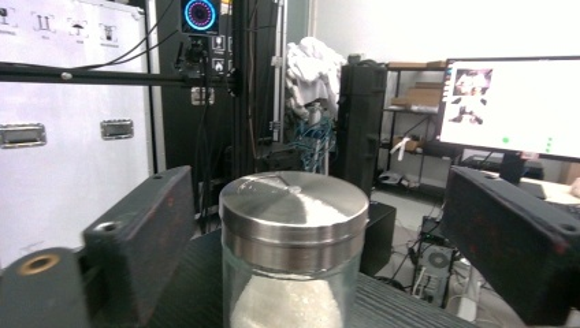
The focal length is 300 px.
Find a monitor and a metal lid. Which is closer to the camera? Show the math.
Monitor: pixel (510, 108), depth ≈ 110.6 cm
Metal lid: pixel (293, 213), depth ≈ 8.7 cm
Depths: 8.7 < 110.6
Closer to the camera: metal lid
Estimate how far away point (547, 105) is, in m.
1.043
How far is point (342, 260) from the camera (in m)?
0.088
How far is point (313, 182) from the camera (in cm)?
11.2
